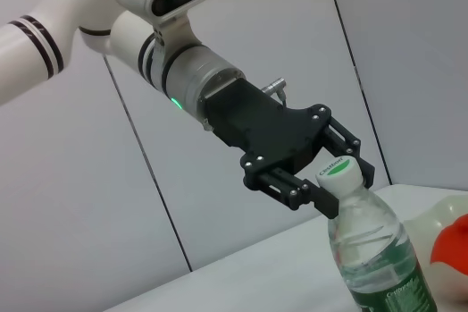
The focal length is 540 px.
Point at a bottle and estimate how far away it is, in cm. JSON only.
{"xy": [372, 248], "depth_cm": 40.8}
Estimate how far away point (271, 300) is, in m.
0.67
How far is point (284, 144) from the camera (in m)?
0.40
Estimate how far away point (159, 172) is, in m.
0.89
